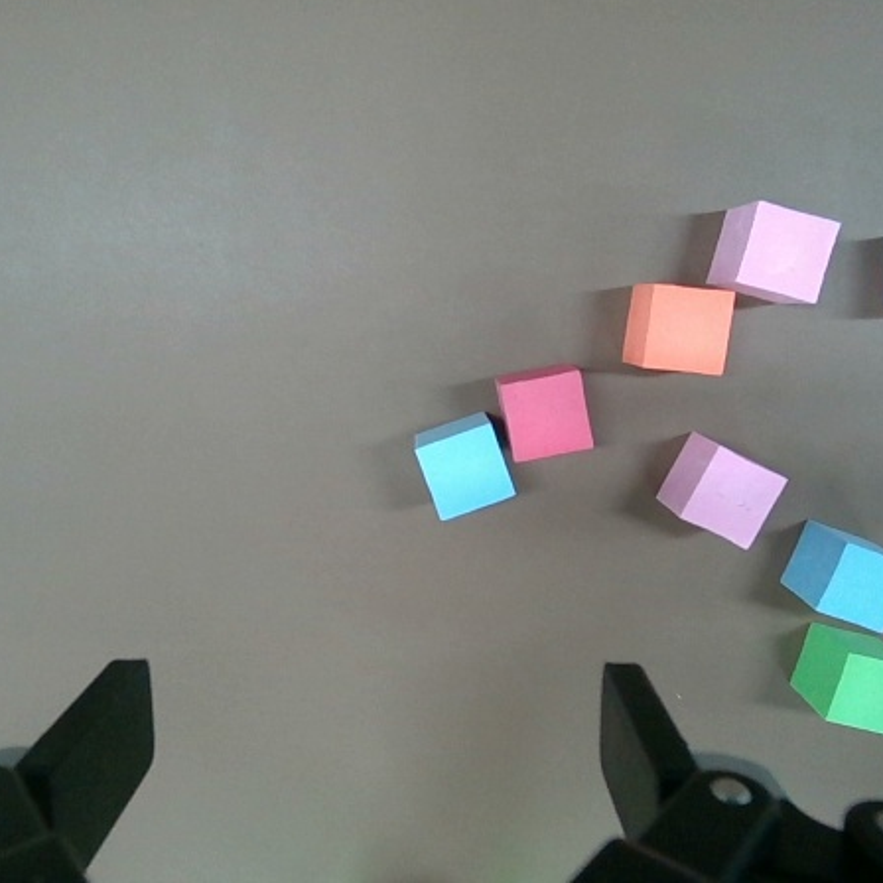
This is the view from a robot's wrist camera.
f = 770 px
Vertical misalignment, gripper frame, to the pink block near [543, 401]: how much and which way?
About 4.0cm up.
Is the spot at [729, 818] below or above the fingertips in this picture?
The spot at [729, 818] appears below the fingertips in the picture.
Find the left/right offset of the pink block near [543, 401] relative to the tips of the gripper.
9.7cm to the right.
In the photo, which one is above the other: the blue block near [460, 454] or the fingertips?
In the photo, the blue block near [460, 454] is above the fingertips.
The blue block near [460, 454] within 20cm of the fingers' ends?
No
